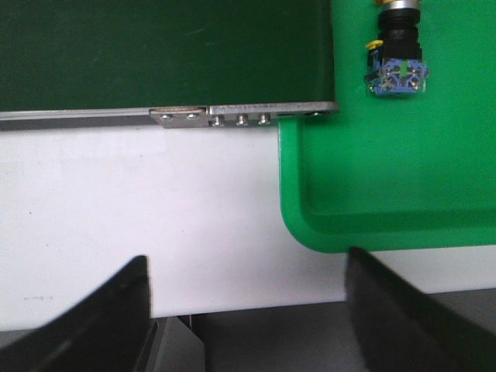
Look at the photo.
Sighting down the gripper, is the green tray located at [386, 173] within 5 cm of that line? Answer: no
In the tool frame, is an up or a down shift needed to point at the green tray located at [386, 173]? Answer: down
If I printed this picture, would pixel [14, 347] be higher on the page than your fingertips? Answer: no
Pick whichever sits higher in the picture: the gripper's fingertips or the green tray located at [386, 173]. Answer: the green tray located at [386, 173]
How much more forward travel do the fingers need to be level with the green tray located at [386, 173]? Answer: 17.8 cm
